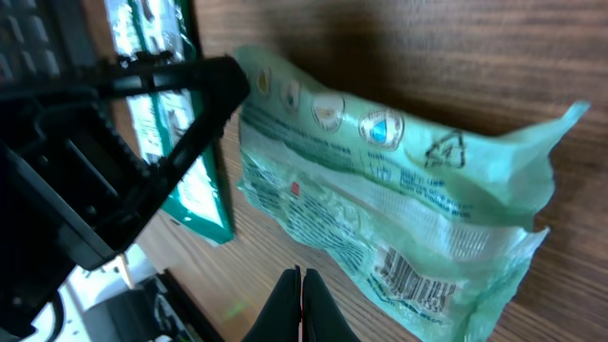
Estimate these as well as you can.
Given the point at (157, 246) and the point at (237, 266), the farther one from the lens is the point at (157, 246).
The point at (61, 247) and the point at (310, 61) differ in depth, and the closer of them is the point at (61, 247).
The distance from the camera to the point at (521, 76) is three inches.
Along the camera's viewing axis, the point at (485, 81) is three inches out.
The depth of the point at (505, 58) is three inches.
The segment joining the point at (61, 247) and the point at (505, 58) has a length of six inches.
